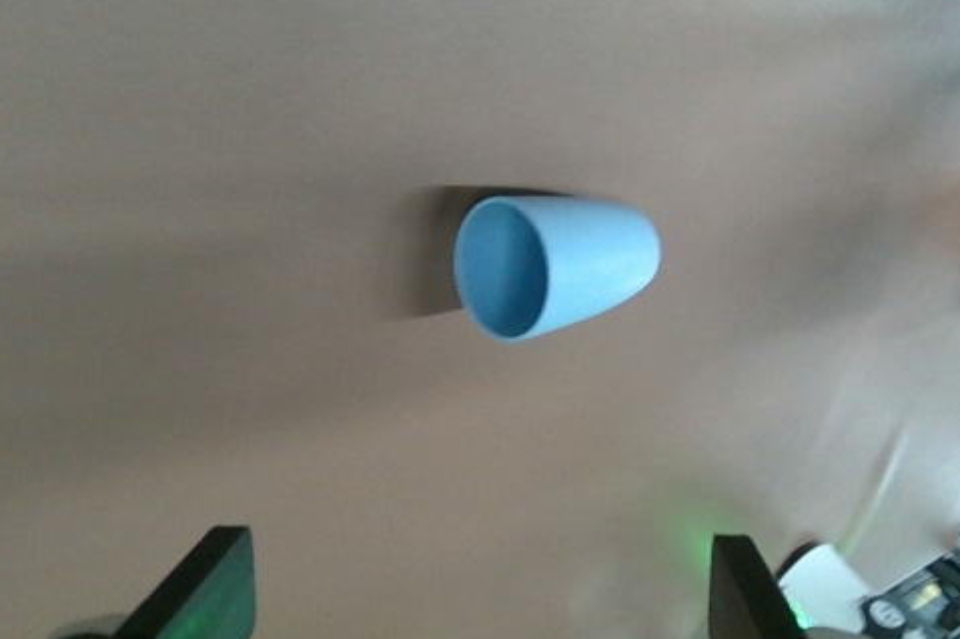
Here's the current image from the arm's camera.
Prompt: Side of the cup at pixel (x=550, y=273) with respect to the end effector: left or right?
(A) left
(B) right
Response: B

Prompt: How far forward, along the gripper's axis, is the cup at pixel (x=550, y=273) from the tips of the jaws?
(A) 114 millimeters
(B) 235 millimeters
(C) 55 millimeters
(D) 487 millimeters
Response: B

